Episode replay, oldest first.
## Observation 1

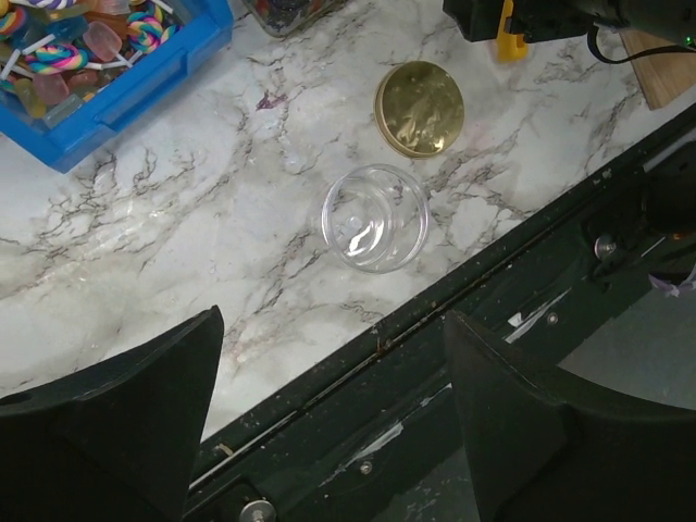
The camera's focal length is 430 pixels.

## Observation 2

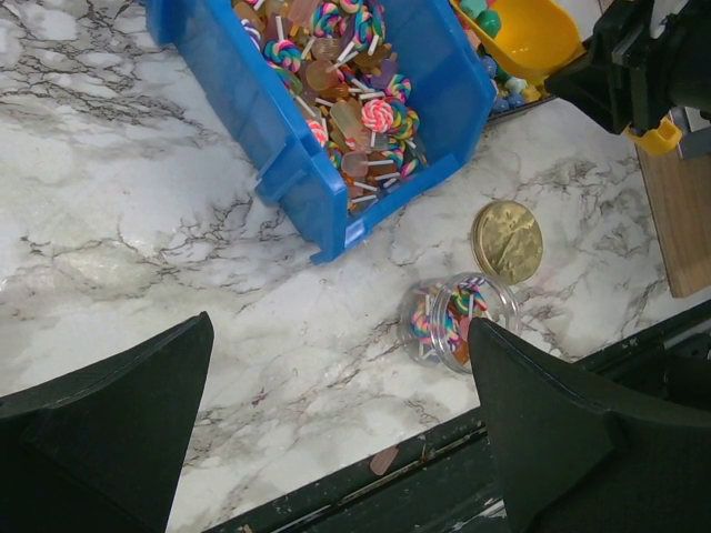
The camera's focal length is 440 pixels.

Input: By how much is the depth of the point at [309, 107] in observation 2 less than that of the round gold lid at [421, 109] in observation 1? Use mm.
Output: 50 millimeters
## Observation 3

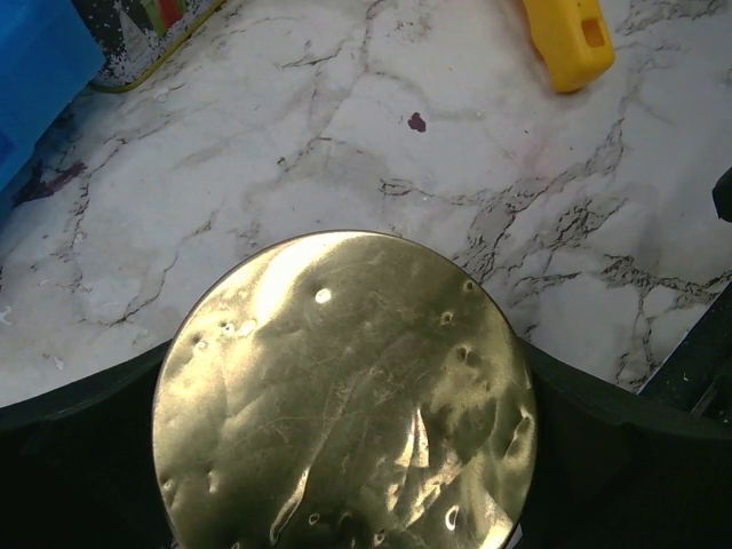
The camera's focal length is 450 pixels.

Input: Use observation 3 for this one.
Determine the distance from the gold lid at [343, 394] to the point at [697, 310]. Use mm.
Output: about 168 millimeters
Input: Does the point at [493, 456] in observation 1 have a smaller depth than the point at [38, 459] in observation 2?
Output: no
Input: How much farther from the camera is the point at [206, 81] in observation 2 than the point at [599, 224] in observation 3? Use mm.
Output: 116 millimeters
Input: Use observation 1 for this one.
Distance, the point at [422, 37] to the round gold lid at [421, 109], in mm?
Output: about 70 millimeters
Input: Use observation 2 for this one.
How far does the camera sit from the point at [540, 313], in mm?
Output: about 454 millimeters
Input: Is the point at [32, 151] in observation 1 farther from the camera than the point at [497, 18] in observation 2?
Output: no
